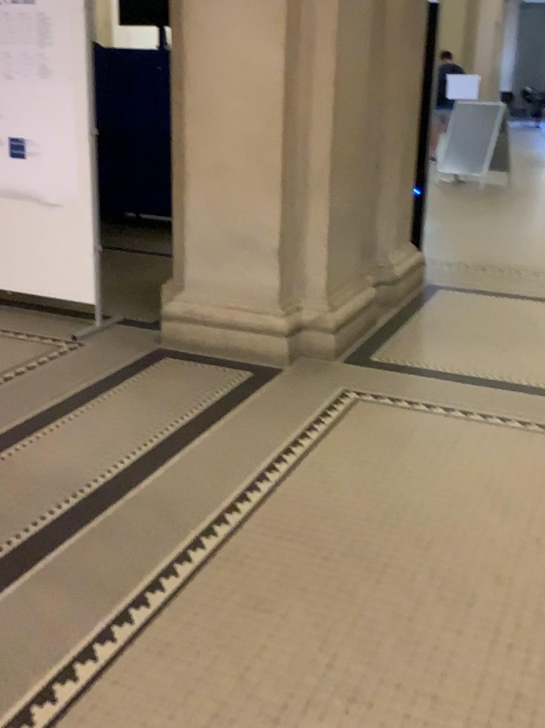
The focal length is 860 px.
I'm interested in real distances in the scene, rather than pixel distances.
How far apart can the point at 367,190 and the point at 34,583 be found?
283cm

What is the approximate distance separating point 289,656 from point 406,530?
73cm

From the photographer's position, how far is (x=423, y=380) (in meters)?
4.07

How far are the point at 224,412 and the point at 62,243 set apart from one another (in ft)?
5.17

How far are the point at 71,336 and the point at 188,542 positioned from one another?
2177 mm

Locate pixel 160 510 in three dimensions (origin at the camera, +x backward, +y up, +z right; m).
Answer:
(-2.89, -0.48, -0.37)

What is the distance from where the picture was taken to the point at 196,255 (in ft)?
14.1

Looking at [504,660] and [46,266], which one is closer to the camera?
[504,660]

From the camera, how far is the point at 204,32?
3942 millimetres

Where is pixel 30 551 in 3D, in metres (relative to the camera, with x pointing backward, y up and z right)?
(-2.63, -0.55, -0.72)

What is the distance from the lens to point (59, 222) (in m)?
4.61

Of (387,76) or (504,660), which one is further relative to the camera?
(387,76)

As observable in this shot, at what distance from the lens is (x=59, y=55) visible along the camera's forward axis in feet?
14.0

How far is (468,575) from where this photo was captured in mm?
2555

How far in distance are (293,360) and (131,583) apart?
194cm

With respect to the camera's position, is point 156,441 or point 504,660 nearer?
point 504,660

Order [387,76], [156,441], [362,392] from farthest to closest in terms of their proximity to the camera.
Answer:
1. [387,76]
2. [362,392]
3. [156,441]

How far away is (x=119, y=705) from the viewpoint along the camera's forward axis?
2.03 meters

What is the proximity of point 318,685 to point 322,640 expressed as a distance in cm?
17

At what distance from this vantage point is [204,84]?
13.2 ft

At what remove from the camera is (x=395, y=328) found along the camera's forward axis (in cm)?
476

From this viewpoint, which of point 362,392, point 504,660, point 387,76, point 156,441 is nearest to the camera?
point 504,660

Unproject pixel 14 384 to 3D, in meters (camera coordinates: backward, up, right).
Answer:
(-3.92, -0.09, -1.16)
